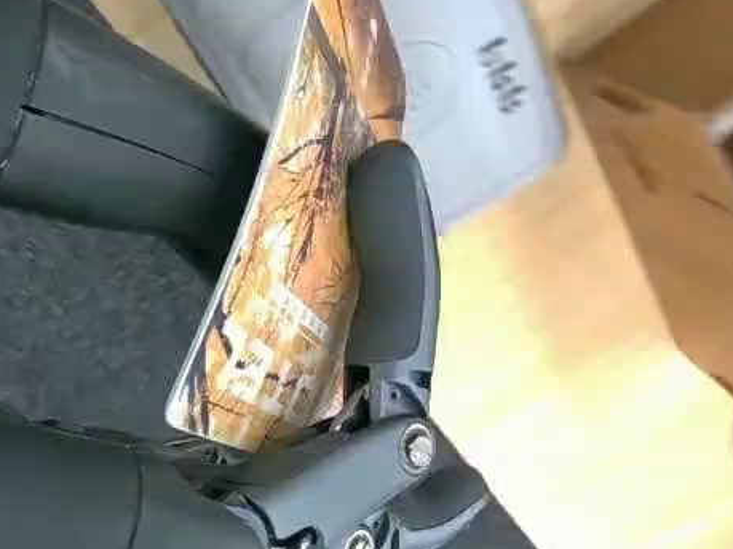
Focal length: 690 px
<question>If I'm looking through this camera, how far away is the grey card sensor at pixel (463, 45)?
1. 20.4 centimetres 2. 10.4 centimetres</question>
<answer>1.</answer>
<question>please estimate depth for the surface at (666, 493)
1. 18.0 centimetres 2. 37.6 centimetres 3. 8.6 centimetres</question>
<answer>2.</answer>
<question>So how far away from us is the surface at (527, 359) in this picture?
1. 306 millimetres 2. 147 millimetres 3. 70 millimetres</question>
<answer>1.</answer>
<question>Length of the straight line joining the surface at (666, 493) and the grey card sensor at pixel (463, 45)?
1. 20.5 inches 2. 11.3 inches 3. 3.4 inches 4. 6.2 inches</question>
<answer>2.</answer>
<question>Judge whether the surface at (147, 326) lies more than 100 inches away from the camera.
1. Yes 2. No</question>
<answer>2.</answer>
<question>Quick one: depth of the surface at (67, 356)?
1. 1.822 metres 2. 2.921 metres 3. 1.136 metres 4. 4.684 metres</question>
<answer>3.</answer>
